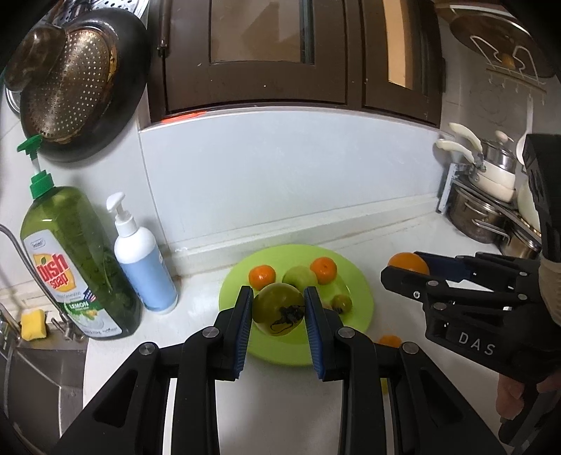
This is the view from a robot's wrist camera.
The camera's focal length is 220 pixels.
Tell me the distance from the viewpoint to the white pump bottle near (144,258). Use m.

0.224 meters

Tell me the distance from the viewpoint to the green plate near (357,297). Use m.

0.293 meters

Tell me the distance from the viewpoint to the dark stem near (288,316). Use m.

0.102 meters

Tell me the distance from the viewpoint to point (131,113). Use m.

0.195 meters

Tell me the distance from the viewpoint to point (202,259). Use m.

0.350 meters

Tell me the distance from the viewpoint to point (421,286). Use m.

0.109 meters

